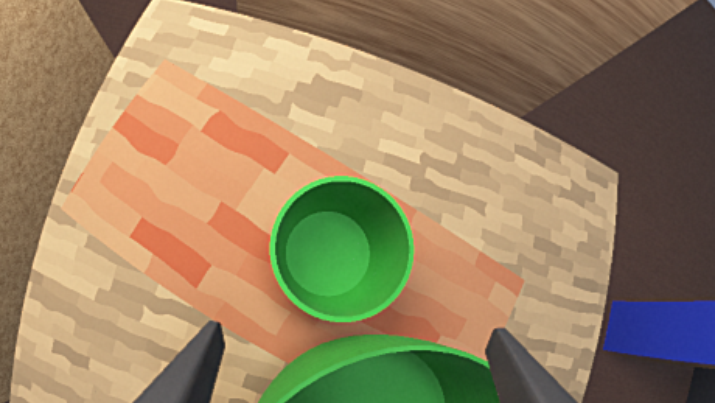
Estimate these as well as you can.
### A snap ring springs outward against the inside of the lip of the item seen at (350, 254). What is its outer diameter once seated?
11.1 cm.

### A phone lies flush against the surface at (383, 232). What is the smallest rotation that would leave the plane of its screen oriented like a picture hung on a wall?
8°.

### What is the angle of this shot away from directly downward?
17°.

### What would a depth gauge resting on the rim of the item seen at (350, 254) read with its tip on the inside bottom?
8.9 cm.

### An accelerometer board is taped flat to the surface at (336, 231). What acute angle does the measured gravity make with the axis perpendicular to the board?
0°.

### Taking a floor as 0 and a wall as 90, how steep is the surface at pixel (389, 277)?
86°.

